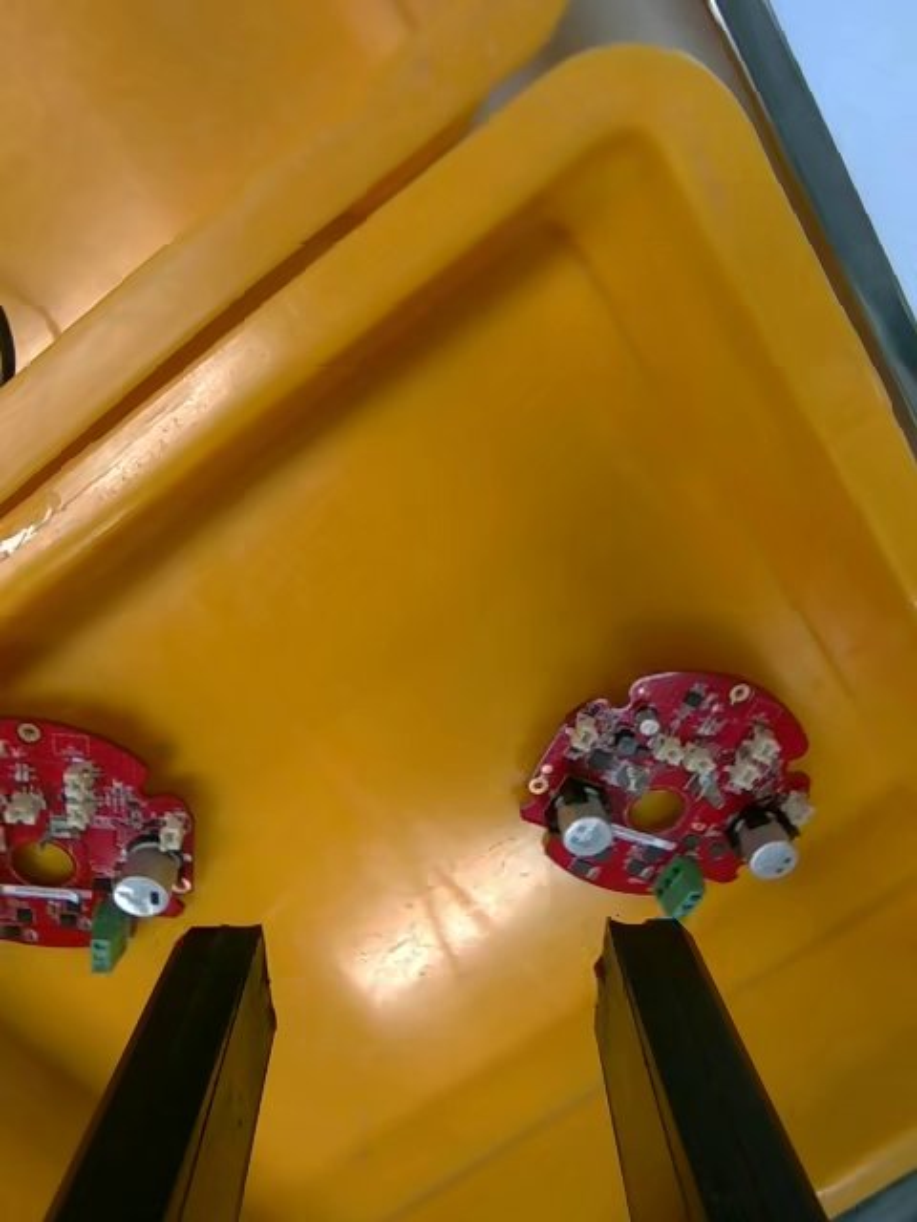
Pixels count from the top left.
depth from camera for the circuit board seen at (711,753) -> 24 centimetres
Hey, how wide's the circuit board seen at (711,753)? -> 9 centimetres
